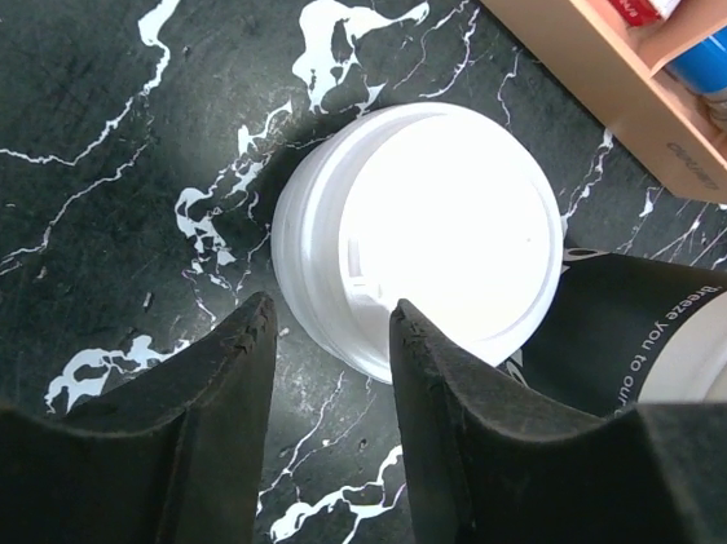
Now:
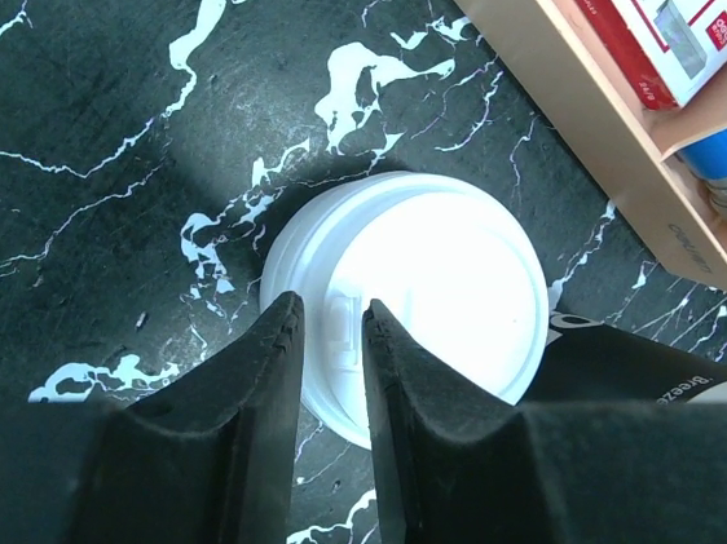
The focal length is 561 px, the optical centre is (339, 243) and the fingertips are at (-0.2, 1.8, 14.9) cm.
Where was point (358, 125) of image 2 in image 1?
[339, 81]
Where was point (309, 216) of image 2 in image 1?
[305, 173]
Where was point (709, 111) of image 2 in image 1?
[695, 19]
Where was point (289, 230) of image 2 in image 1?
[288, 190]
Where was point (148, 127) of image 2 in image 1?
[128, 107]
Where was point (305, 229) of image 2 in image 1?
[303, 186]
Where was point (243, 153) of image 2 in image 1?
[227, 122]
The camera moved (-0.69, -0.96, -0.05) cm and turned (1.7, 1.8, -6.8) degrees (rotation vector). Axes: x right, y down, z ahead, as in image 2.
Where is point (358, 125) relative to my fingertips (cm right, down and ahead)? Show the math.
In image 1: (339, 81)
Lens distortion: small
With the camera's turn undone = (339, 81) rotated by (-1.7, -1.8, 6.8) degrees = (340, 99)
Parallax in y = 99 − 125 = -26 px
Pixels from centre = 99 − 243 = -144 px
Depth = (focal length × move down − pixels from centre × move ahead) / parallax = (561 × (-0.96) − (-144) × (-0.05)) / (-26) = (-538.56 − 7.2) / (-26) = -545.76 / (-26) = 21.0 cm
Right of the camera = (x − centre x) × depth / focal length = (358 − 339) × 21.0 / 561 = 0.7 cm
Down from the camera = (y − centre y) × depth / focal length = (125 − 243) × 21.0 / 561 = -4.4 cm
Offset = (right, down, depth) − fingertips = (0.7, -4.4, 21.0) − (-0.2, 1.8, 14.9) = (0.9, -6.2, 6.1) cm
Would the fingertips close on that exact spot? no
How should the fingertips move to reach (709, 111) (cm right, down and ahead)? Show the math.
In image 1: (695, 19)
Lens distortion: small
With the camera's turn undone = (695, 19) rotated by (-1.7, -1.8, 6.8) degrees = (690, 83)
Parallax in y = 83 − 111 = -28 px
Pixels from centre = 83 − 243 = -160 px
Depth = (focal length × move down − pixels from centre × move ahead) / parallax = (561 × (-0.96) − (-160) × (-0.05)) / (-28) = (-538.56 − 8) / (-28) = -546.56 / (-28) = 19.5 cm
Right of the camera ≈ 13.1 cm
Down from the camera ≈ -4.6 cm
Offset = (right, down, depth) − fingertips = (13.1, -4.6, 19.5) − (-0.2, 1.8, 14.9) = (13.3, -6.4, 4.6) cm
Would the fingertips close on that exact spot? no
